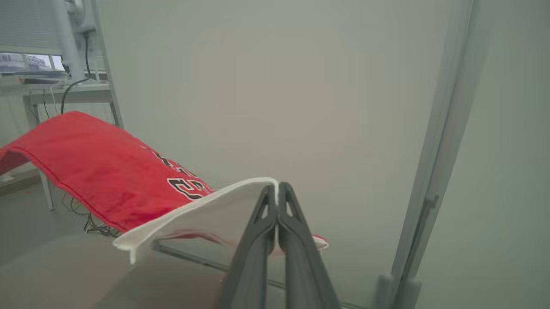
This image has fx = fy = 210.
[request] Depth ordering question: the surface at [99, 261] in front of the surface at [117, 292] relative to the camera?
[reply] no
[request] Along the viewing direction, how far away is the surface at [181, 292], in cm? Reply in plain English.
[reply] Seen from the camera, the surface at [181, 292] lies at a depth of 44.0 centimeters.
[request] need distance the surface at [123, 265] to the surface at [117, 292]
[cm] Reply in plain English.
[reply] The Euclidean distance from the surface at [123, 265] to the surface at [117, 292] measures 9.8 centimeters.
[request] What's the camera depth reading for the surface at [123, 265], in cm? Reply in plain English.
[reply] Seen from the camera, the surface at [123, 265] lies at a depth of 51.7 centimeters.
